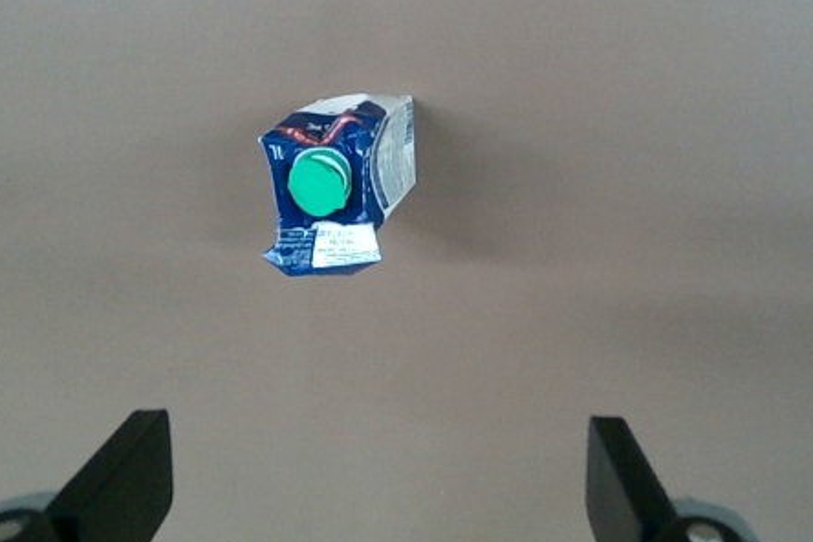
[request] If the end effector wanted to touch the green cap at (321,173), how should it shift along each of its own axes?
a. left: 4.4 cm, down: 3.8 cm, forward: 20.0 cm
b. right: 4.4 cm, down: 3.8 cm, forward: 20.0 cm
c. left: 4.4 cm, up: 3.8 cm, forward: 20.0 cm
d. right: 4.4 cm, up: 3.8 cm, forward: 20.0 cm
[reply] c
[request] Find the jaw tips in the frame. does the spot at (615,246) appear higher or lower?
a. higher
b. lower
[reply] a
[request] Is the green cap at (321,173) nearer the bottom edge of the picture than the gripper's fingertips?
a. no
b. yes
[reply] a
